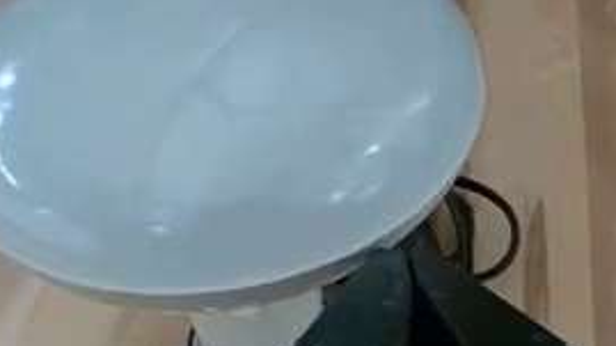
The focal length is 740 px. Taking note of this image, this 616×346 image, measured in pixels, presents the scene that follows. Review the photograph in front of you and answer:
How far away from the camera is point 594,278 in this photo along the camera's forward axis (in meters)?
0.287

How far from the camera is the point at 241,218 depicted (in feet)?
0.340

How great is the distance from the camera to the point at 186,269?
0.331 ft

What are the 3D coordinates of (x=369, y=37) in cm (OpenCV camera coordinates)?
(1.0, -2.3, 12.3)

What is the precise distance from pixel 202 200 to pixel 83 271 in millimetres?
19

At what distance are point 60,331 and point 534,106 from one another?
0.234 meters

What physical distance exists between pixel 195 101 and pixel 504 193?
0.230 metres

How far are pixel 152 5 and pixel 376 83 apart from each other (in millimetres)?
43

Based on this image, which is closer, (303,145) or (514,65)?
(303,145)

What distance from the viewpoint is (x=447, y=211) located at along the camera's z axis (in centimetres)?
31.5

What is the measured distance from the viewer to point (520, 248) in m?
0.299

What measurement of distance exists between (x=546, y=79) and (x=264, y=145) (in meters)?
0.288

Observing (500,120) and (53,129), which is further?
(500,120)

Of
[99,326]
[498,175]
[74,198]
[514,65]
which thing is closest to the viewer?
[74,198]

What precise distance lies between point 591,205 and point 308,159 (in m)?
0.235

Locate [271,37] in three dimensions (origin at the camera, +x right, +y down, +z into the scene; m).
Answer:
(-0.006, -0.023, 0.124)

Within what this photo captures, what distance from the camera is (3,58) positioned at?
127 millimetres

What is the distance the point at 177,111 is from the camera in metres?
0.114

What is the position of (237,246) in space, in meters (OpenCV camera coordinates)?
(-0.010, 0.010, 0.102)

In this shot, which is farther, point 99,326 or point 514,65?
point 514,65

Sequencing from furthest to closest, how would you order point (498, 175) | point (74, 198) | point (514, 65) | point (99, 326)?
point (514, 65)
point (498, 175)
point (99, 326)
point (74, 198)

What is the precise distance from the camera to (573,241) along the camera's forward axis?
300 millimetres

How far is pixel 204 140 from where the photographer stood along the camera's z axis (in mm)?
110
